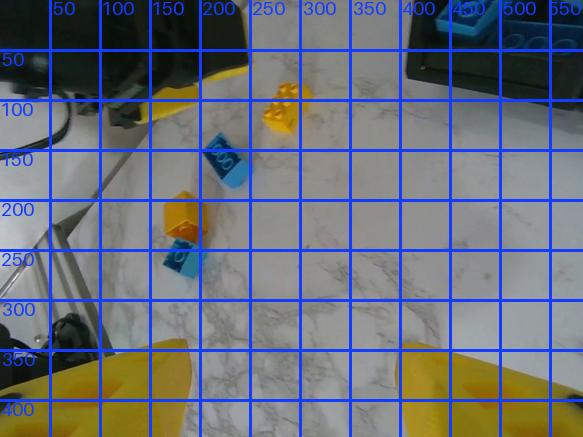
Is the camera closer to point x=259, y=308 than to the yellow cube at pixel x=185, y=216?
yep
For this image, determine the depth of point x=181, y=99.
301 mm
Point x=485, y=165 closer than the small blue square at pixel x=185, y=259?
yep
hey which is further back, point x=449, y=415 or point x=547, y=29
point x=547, y=29
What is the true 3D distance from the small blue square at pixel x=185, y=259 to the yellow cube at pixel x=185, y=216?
42 mm
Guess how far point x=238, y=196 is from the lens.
373 mm
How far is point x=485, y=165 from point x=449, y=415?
228 mm
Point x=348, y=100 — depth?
347 mm
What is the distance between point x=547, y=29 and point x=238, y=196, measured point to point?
283 mm
